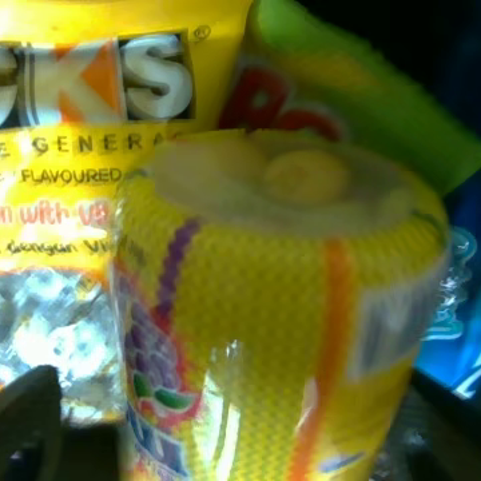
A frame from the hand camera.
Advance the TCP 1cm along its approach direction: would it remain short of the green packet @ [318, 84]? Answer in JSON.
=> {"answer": true}
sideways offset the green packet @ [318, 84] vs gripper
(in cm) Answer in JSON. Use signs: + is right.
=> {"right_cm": 2.2}
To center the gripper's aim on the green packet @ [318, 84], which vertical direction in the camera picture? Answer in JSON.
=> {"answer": "up"}
